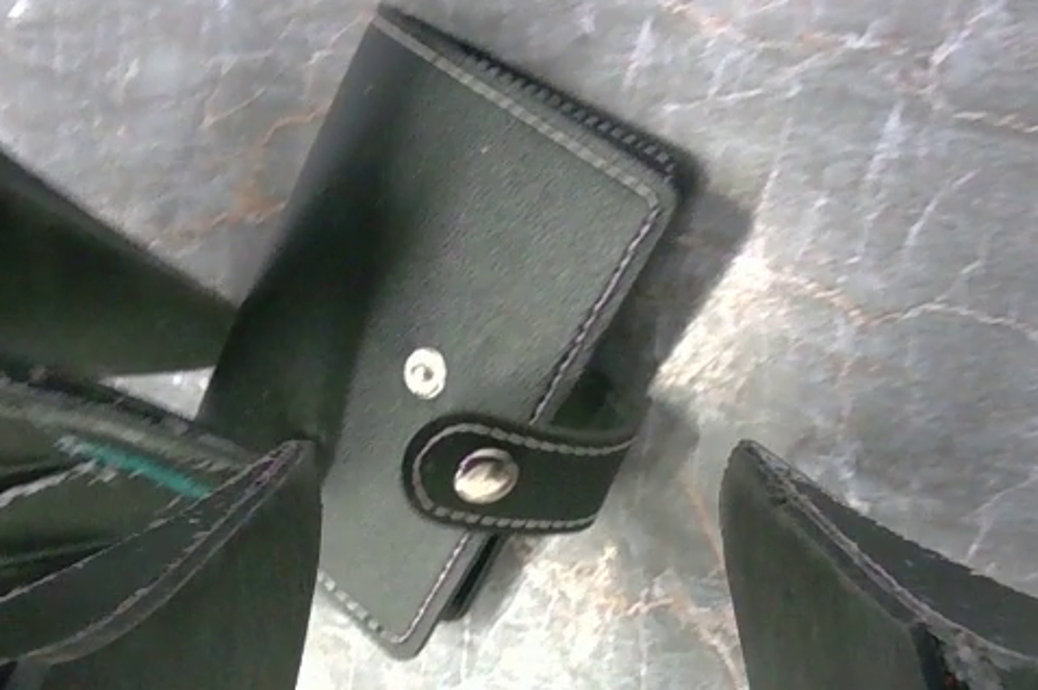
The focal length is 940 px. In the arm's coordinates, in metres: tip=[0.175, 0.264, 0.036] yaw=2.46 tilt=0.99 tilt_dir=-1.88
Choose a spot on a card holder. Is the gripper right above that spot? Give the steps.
Card holder: at (485, 198)
Where the gripper would land: (519, 460)
Offset right in the image ≈ -0.012 m
Offset up in the image ≈ 0.045 m
Image right, in the arm's axes = (cos(yaw), sin(yaw)) = (cos(2.46), sin(2.46)) = (-0.777, 0.630)
Image up, in the arm's axes = (-sin(yaw), cos(yaw)) = (-0.630, -0.777)
Move = offset right × image right + offset up × image up = -0.012 × (-0.777, 0.630) + 0.045 × (-0.630, -0.777) = (-0.019, -0.043) m
Target = tip + move = (0.175, 0.264) + (-0.019, -0.043) = (0.156, 0.221) m
Length of the move = √((-0.019)² + (-0.043)²) = 0.047 m
Lined up (within 0.02 m)? 0.047 ≥ 0.02, so no
